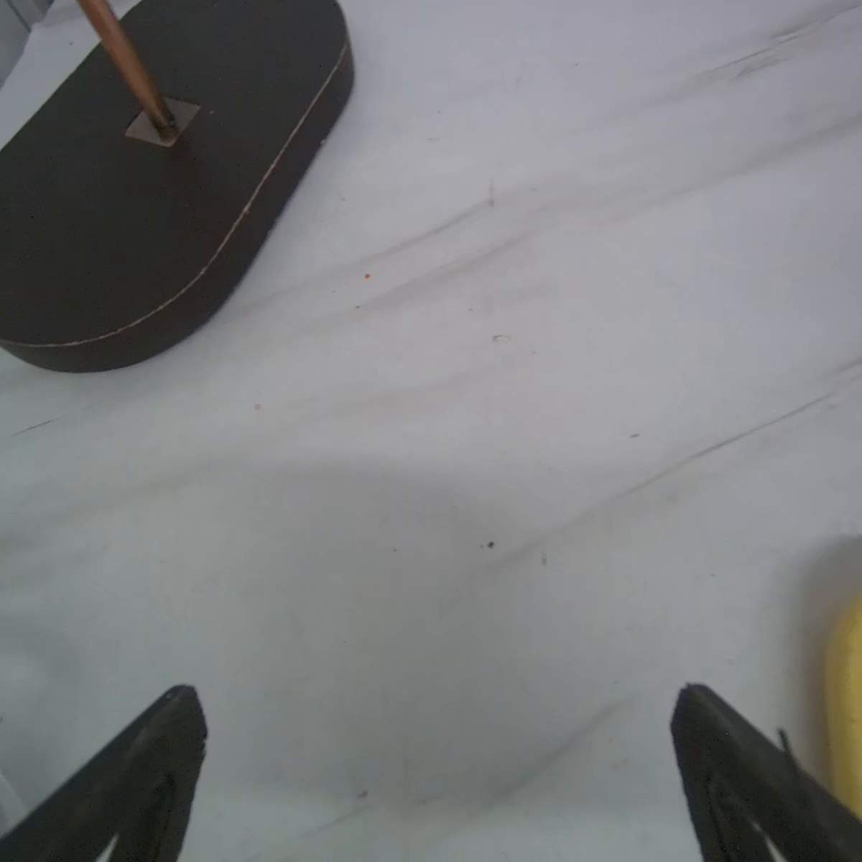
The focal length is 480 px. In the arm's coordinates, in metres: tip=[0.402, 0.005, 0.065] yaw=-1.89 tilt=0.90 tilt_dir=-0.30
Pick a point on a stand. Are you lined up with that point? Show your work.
Stand: at (130, 201)
Going straight down, the gripper lands at: (430, 696)
Offset right in the image: about -0.116 m
Offset up in the image: about 0.163 m
Image right, in the arm's axes = (cos(yaw), sin(yaw)) = (cos(-1.89), sin(-1.89)) = (-0.314, -0.949)
Image up, in the arm's axes = (-sin(yaw), cos(yaw)) = (0.949, -0.314)
Move = offset right * image right + offset up * image up = -0.116 * (-0.314, -0.949) + 0.163 * (0.949, -0.314) = (0.191, 0.059) m
Goal = tip + move = (0.402, 0.005) + (0.191, 0.059) = (0.593, 0.064) m
Length of the move = sqrt(0.191^2 + 0.059^2) = 0.200 m
Lined up (within 0.02 m)? 0.200 >= 0.02, so no
